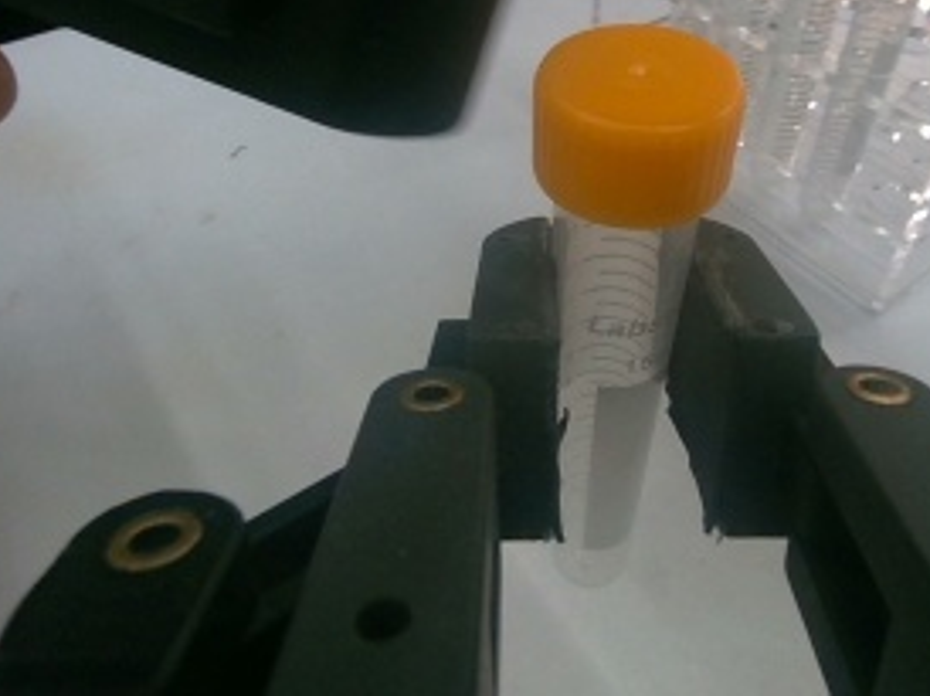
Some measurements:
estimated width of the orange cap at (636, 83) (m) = 0.018
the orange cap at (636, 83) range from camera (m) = 0.064
